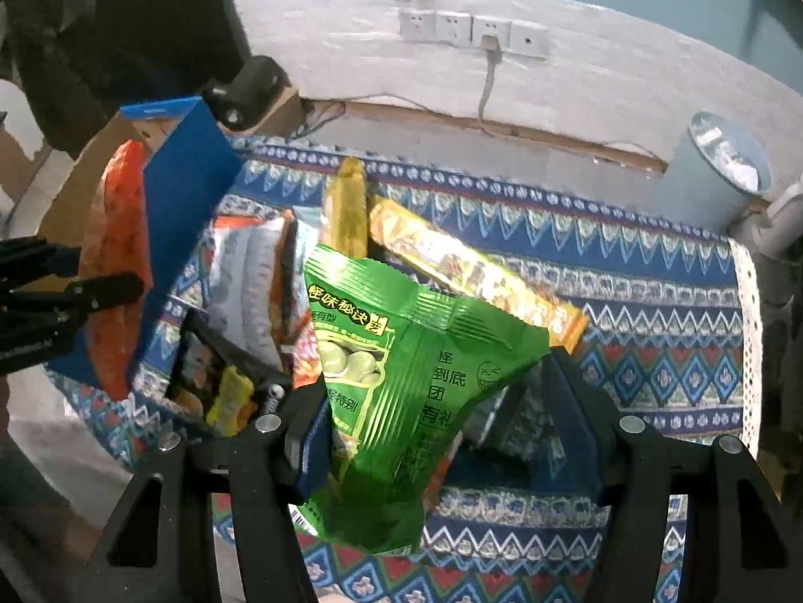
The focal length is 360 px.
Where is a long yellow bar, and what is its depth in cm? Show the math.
Position in the image: (478, 282)
Edge pixels: (369, 215), (580, 337)
Apparent size = √((580 - 369)² + (337 - 215)²) = 244 px
True size ≈ 21.0 cm
Distance = focal length × true size / apparent size = 360 × 21.0 / 244 = 31.0 cm
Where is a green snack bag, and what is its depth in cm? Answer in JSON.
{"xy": [407, 353], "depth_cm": 9.1}
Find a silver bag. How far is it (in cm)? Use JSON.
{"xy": [249, 282], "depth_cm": 26.1}
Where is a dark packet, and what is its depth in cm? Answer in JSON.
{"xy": [215, 382], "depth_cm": 21.6}
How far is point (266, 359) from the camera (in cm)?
24.8
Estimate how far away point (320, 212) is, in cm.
34.3
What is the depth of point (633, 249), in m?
0.324
